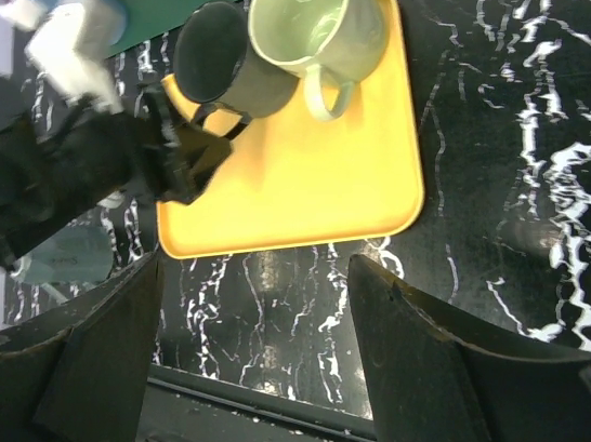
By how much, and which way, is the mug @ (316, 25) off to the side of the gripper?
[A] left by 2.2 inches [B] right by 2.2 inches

B

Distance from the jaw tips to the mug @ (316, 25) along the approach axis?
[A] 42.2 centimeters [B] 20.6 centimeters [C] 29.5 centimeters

C

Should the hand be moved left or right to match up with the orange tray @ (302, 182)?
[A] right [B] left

A

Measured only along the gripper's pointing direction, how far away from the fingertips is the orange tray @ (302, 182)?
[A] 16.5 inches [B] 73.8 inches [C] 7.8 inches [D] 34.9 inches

C

